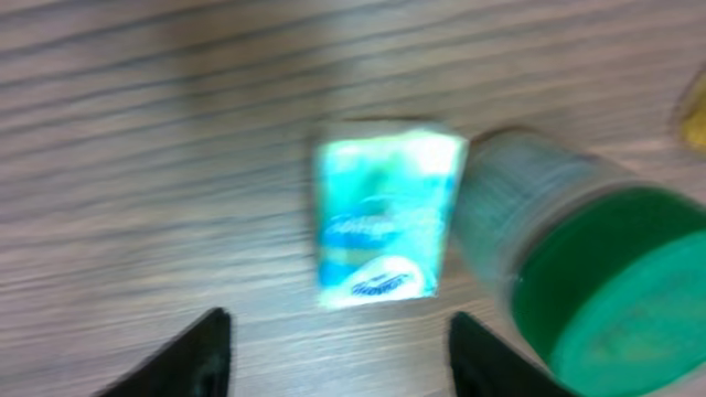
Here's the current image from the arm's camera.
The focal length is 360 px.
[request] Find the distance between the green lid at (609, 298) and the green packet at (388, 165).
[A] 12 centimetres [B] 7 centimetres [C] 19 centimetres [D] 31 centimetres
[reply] [B] 7 centimetres
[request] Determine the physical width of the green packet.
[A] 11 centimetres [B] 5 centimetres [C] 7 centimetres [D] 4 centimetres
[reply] [B] 5 centimetres
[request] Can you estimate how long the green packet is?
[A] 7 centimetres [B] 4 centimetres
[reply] [A] 7 centimetres
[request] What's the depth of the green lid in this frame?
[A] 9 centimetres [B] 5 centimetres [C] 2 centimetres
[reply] [A] 9 centimetres
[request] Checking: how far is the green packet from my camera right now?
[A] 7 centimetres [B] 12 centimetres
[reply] [B] 12 centimetres
